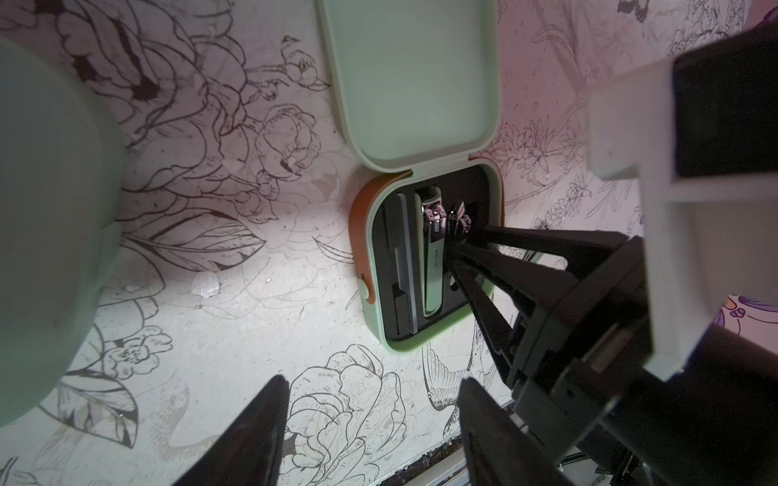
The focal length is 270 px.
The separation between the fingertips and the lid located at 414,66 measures 15 centimetres.
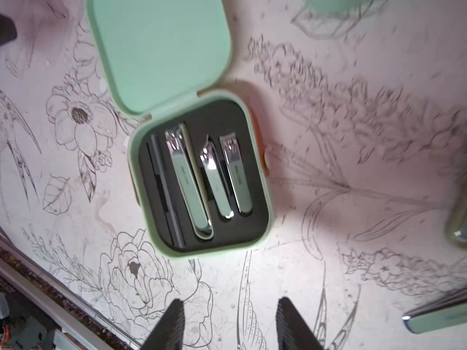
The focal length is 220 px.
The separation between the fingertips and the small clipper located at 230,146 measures 10 centimetres.
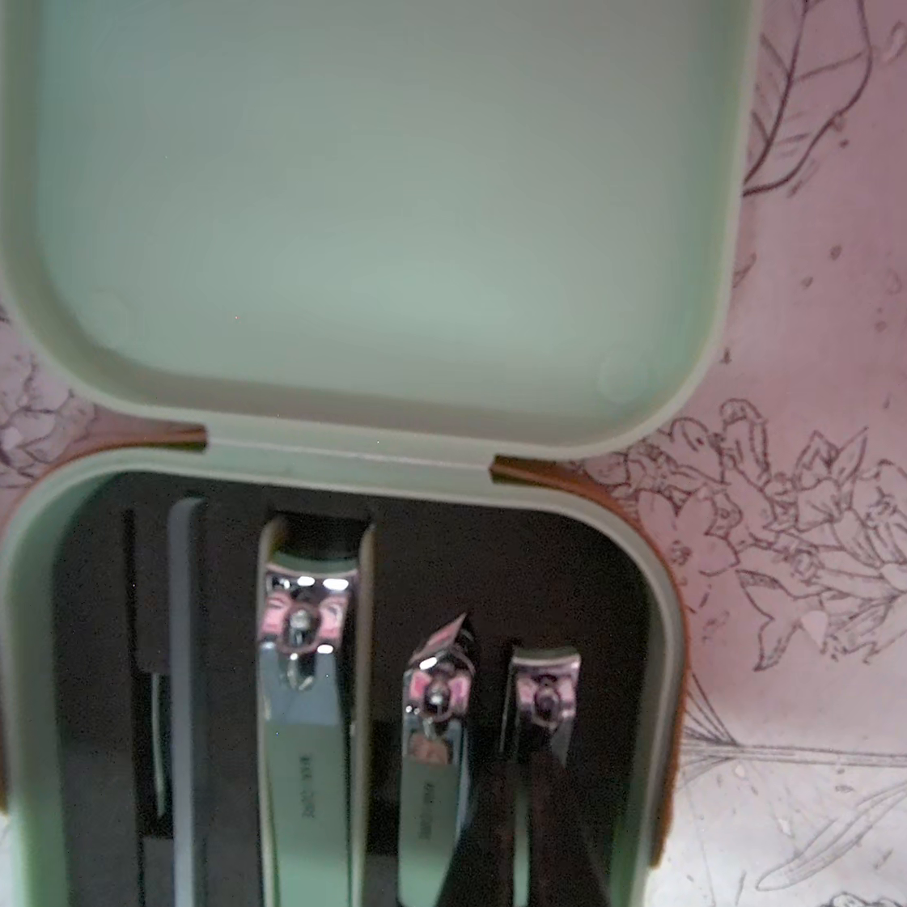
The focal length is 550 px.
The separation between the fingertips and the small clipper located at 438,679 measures 2 centimetres.
